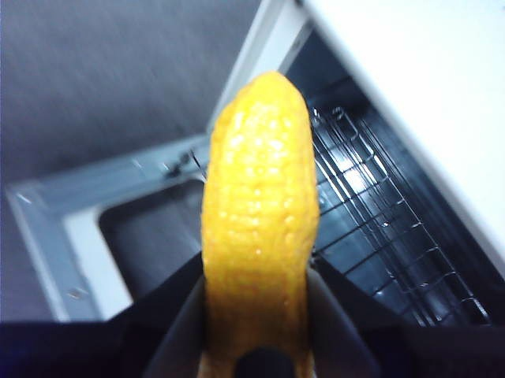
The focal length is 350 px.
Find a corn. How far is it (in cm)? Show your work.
Pixel: (260, 196)
Edge pixels: (201, 223), (317, 226)
Span in the image = sqrt((317 - 201)^2 + (226 - 223)^2) = 116 px
True span: about 3.4 cm
Distance = focal length * true span / span in the image = 350 * 3.4 / 116 = 10.3 cm
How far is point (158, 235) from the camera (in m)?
0.298
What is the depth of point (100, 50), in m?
0.359
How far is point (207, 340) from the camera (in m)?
0.103
